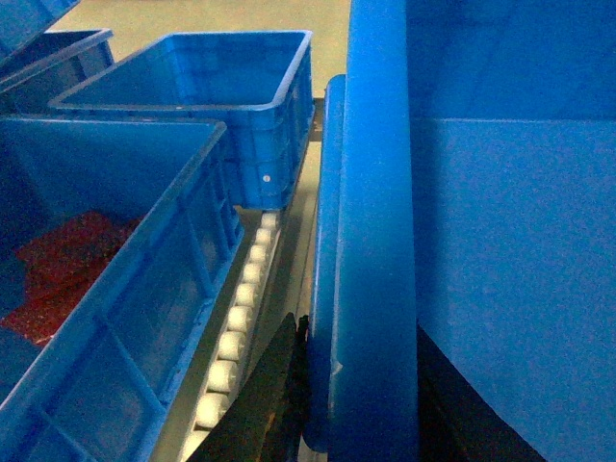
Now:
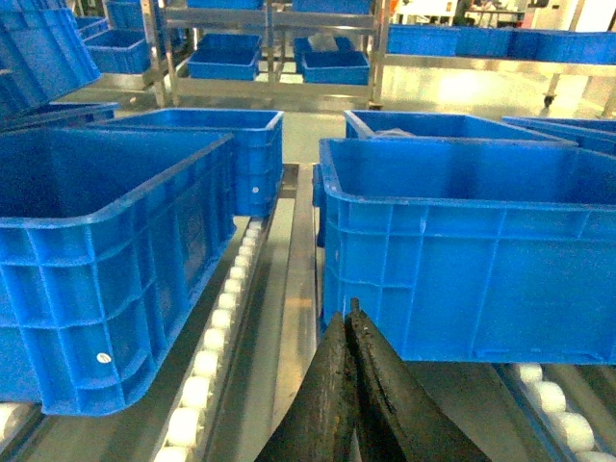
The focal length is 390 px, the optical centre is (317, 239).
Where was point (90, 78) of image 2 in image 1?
[66, 4]
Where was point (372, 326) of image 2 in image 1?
on the gripper
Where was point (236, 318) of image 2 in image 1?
[227, 402]
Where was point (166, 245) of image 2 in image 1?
[109, 387]
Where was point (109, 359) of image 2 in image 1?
out of view
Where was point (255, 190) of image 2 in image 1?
[266, 178]
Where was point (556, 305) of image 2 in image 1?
out of view
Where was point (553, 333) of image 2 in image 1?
out of view
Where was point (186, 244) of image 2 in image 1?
[153, 338]
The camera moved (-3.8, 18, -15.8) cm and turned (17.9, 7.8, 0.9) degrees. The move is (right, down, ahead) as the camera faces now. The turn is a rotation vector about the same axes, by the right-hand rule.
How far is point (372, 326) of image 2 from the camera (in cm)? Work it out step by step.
Match in image 1: it moves with the camera, so can't triangulate
Estimated depth ~ 9.1 cm
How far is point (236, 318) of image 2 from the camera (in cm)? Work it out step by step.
Match in image 1: (227, 402)
Lens distortion: small
With the camera's turn undone = (227, 402) rotated by (-17.9, -7.8, -0.9) degrees = (146, 589)
Shift in y = 589 - 318 = 271 px
Pixels from centre = 589 - 239 = 350 px
Depth = (focal length * move down - pixels from centre * move ahead) / shift = (390 * 18 - 350 * (-15.8)) / 271 = (7020 - (-5530)) / 271 = 12550 / 271 = 46.3 cm
